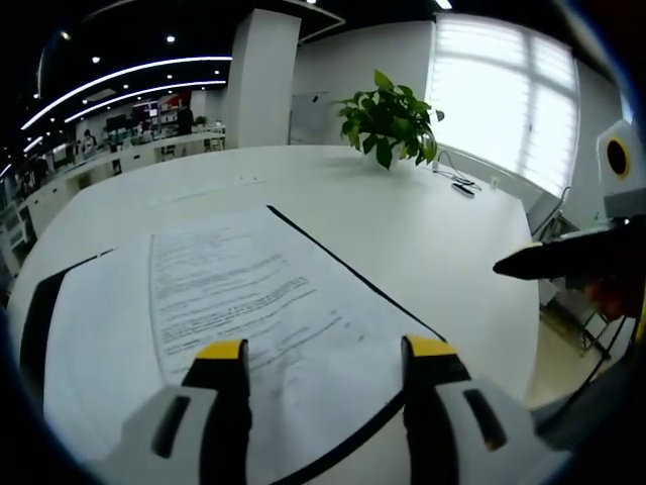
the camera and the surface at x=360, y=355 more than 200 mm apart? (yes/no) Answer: No.
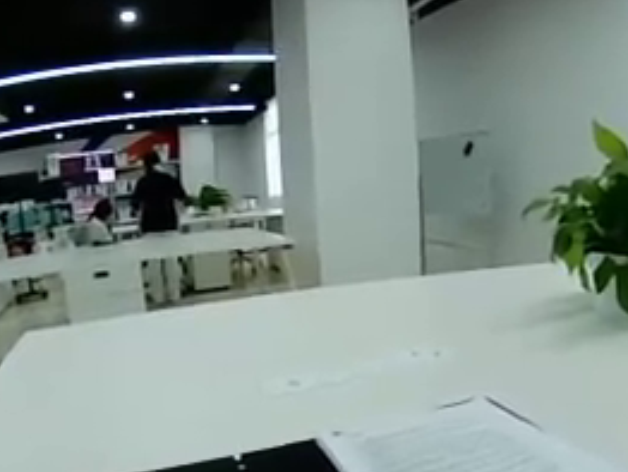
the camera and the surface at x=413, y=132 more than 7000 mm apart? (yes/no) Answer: No.
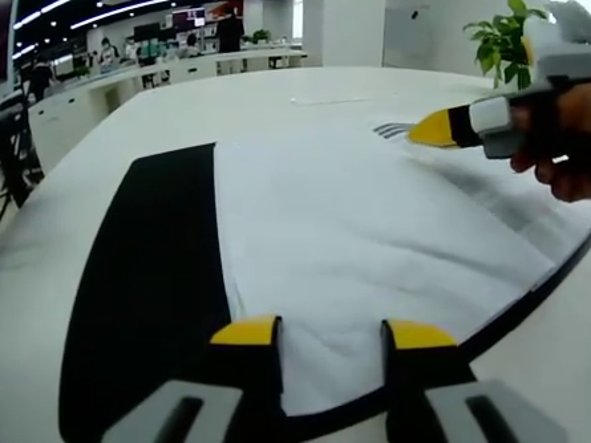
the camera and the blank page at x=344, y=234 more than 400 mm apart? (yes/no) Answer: No.
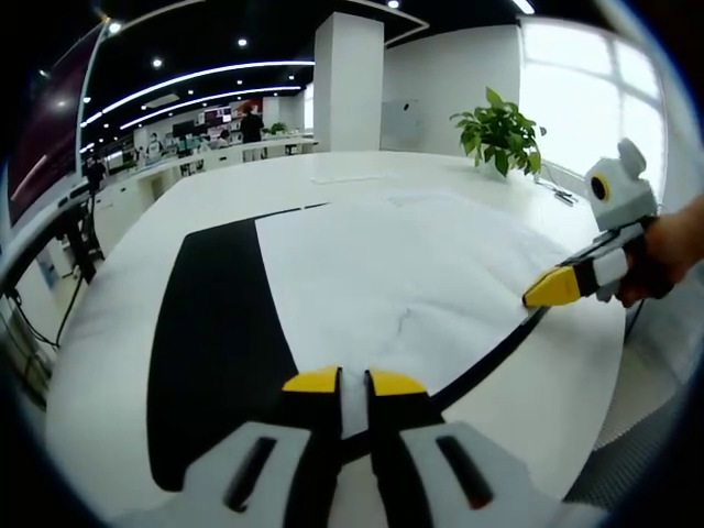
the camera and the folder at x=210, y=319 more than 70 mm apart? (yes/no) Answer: Yes.
